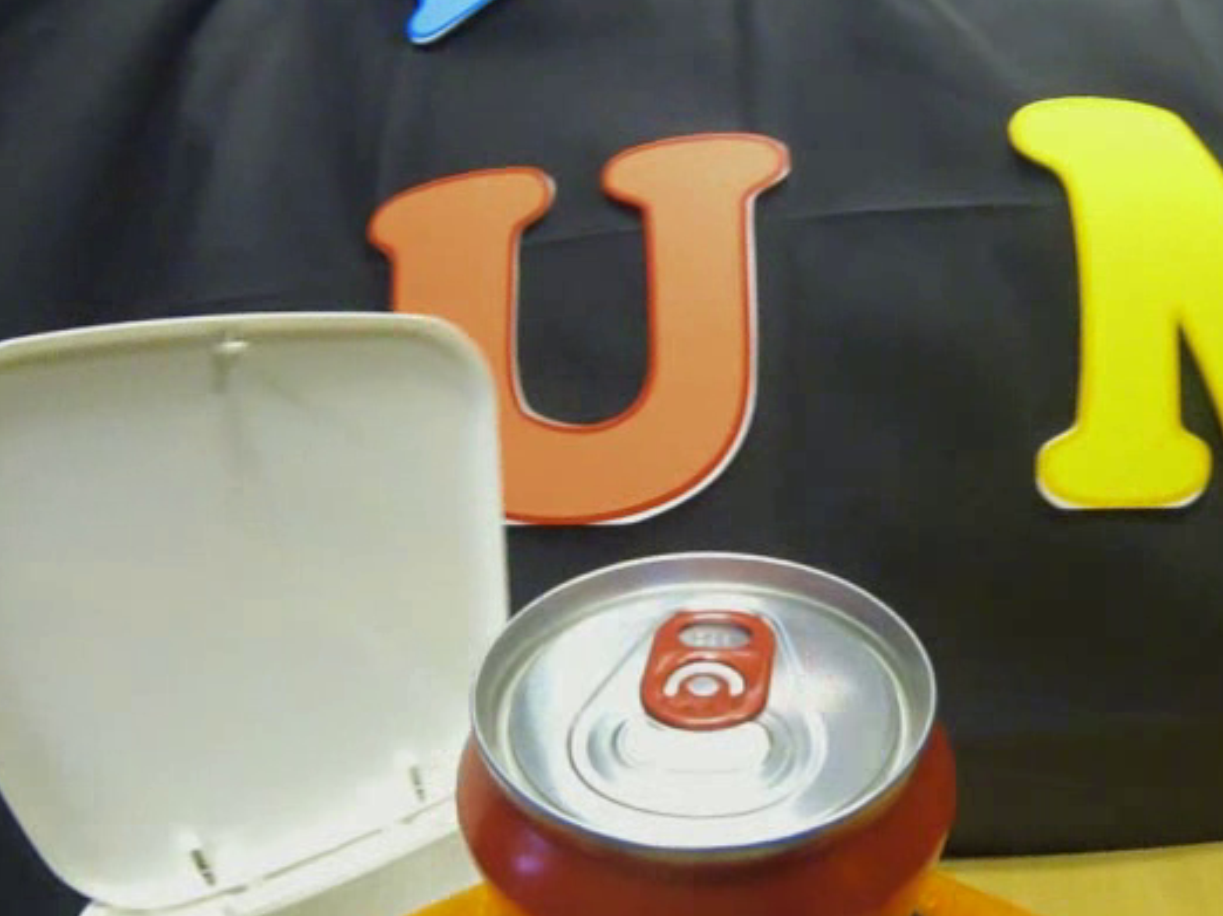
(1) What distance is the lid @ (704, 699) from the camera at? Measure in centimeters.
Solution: Roughly 9.4 centimeters from the viewpoint.
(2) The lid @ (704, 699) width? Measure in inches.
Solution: 2.3 inches, roughly.
